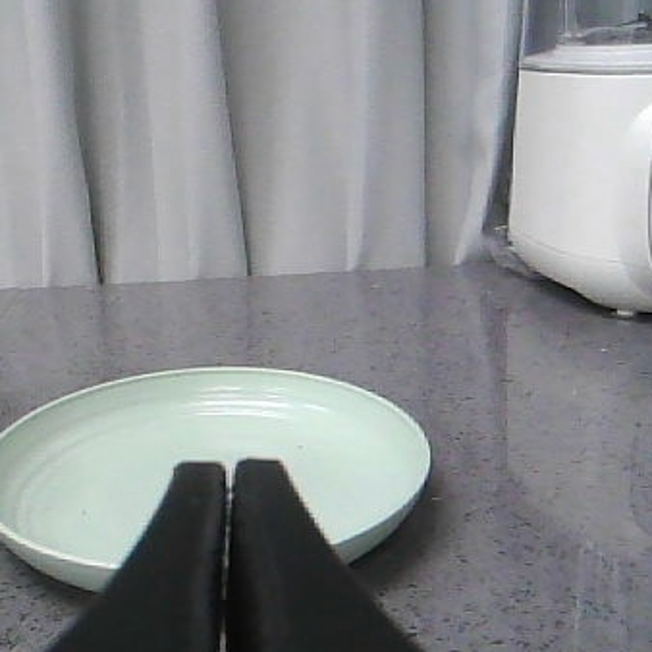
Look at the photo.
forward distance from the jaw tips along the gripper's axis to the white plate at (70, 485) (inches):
10.8
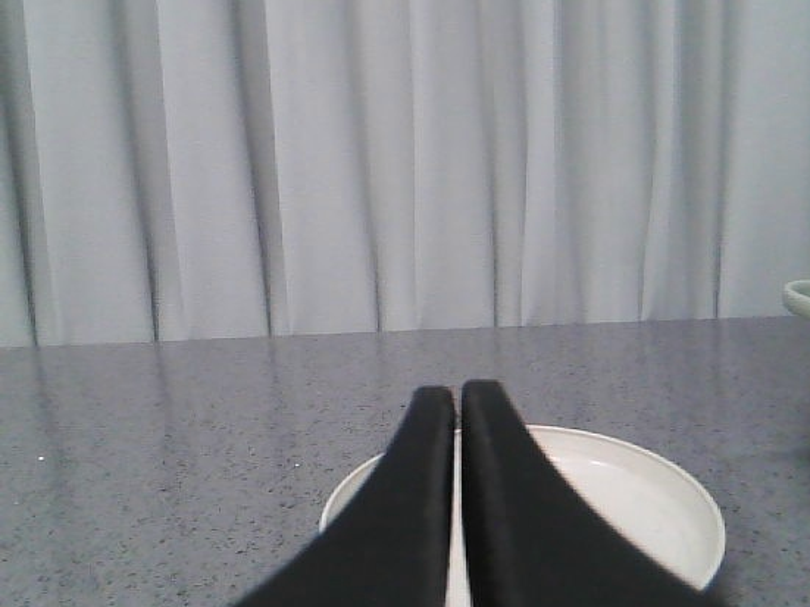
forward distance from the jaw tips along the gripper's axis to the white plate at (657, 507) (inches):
8.3
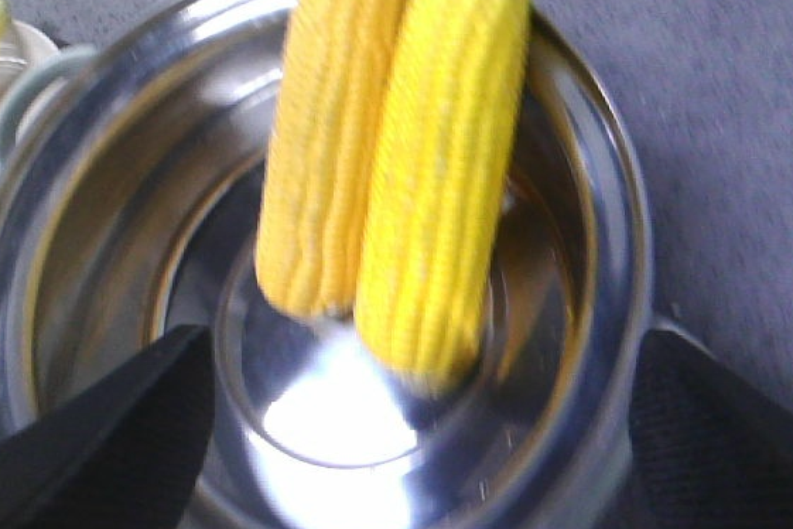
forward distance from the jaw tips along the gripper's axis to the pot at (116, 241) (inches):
6.9
